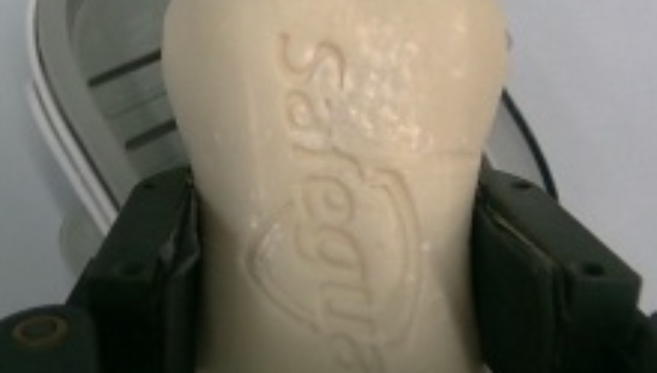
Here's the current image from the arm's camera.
Can you tell how far the soap bar seen at (x=338, y=228) is from the camera? (in cm) Format: JSON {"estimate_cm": 8.0}
